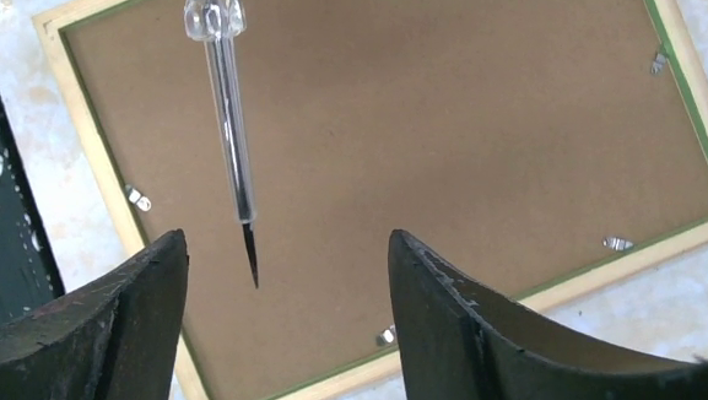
(1) depth from camera for the spot at (255,109)
Reply in plain English.
Solution: The distance between the lens and the spot at (255,109) is 37.8 cm.
(2) the camera and the spot at (255,366) more than 16 cm apart? Reply YES or NO.
Solution: YES.
(3) For this image, determine the depth of the spot at (98,231). Reply in plain English.
Solution: Relative to the camera, the spot at (98,231) sits at a depth of 38.2 cm.
